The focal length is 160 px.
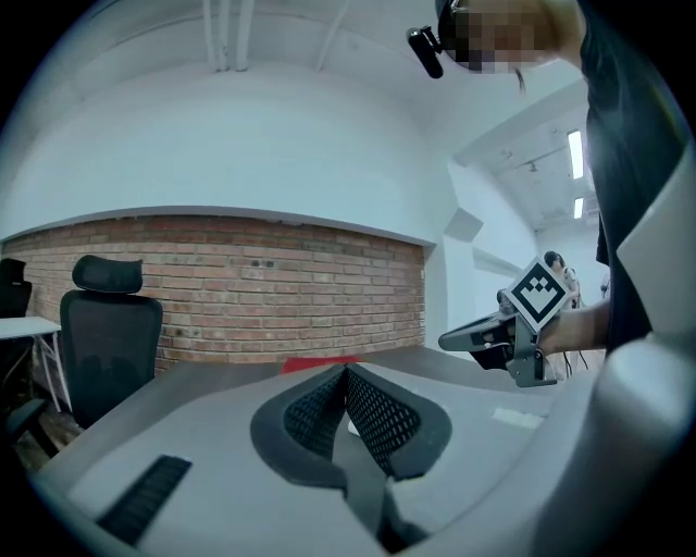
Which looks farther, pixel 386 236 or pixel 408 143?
pixel 408 143

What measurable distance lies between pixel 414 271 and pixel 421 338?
518mm

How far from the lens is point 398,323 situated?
107.8 centimetres

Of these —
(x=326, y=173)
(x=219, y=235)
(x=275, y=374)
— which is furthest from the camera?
(x=326, y=173)

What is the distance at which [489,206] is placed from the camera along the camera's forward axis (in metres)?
1.701

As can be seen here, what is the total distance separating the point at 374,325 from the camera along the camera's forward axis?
100.4 cm

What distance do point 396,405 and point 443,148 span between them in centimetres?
179.5

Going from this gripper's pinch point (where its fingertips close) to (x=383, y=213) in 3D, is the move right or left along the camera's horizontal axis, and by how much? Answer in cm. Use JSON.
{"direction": "right", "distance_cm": 20.1}

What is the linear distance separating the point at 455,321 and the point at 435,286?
28.9cm

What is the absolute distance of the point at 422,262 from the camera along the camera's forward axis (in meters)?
1.226

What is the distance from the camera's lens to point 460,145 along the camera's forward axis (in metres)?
0.955

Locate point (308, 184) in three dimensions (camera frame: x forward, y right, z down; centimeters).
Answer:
(77.1, -20.7, -49.4)

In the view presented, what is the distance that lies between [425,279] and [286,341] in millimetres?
1063

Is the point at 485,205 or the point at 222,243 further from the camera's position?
the point at 485,205

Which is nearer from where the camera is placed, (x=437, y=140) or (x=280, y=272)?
(x=280, y=272)

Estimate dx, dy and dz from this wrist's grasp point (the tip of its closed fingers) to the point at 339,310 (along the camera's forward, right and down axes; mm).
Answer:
(816, -56, 124)

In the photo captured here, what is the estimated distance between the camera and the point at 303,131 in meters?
0.787

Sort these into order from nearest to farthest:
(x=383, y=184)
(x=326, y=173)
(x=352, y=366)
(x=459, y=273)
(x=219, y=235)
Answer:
(x=352, y=366) → (x=219, y=235) → (x=326, y=173) → (x=383, y=184) → (x=459, y=273)

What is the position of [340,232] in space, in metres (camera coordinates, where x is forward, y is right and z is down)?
(0.976, -0.045, -0.288)

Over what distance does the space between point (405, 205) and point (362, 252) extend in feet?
1.445

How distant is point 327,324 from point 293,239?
506mm

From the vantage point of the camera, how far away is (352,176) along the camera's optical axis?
87.7 centimetres

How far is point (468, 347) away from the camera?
0.634ft

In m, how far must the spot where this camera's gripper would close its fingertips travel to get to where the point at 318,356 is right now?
0.848

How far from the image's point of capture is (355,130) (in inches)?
36.75

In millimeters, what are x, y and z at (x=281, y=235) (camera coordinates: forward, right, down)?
(838, -363, -239)

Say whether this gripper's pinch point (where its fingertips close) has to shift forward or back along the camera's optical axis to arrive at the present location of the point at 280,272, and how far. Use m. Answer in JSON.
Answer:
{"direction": "forward", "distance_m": 0.710}
